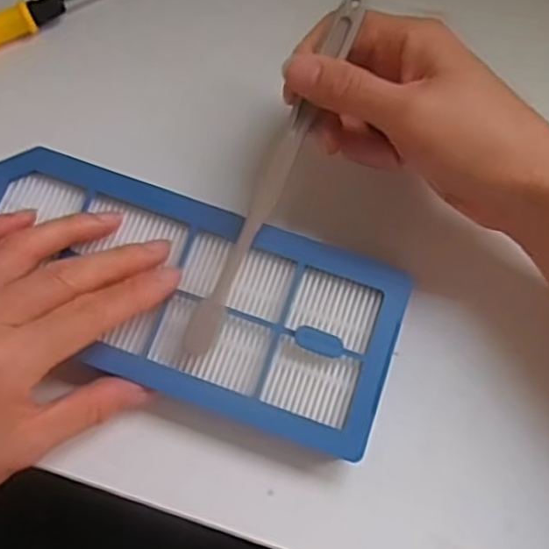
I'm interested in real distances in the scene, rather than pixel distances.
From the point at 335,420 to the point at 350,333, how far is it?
0.126 ft

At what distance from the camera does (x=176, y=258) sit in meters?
0.322

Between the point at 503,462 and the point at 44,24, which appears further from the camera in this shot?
the point at 44,24

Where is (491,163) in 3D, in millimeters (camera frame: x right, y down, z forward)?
(85, -44, 268)

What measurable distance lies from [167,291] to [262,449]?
0.269 ft

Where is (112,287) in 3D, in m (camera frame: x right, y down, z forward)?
(-0.070, 0.005, 0.296)

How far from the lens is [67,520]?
1.617 feet

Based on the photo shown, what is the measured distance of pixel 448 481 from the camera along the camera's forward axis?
0.318 metres

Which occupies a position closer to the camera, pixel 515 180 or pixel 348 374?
pixel 515 180

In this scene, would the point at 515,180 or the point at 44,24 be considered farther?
the point at 44,24

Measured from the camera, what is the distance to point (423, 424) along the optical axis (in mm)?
322

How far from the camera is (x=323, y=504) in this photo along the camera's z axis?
31.3cm

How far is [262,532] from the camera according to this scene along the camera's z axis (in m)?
0.315

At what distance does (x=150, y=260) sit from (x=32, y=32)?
5.96 inches

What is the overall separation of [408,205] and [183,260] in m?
0.108

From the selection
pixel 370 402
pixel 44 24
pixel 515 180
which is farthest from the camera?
pixel 44 24

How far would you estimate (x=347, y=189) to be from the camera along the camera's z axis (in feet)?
1.067

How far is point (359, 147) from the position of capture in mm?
309

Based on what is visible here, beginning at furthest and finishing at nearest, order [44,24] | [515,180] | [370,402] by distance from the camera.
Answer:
[44,24] > [370,402] > [515,180]

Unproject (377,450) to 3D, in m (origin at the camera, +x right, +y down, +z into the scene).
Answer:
(0.047, 0.079, 0.320)

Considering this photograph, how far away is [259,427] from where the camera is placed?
12.32 inches

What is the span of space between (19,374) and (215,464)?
0.319 ft

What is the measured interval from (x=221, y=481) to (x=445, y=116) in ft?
0.610
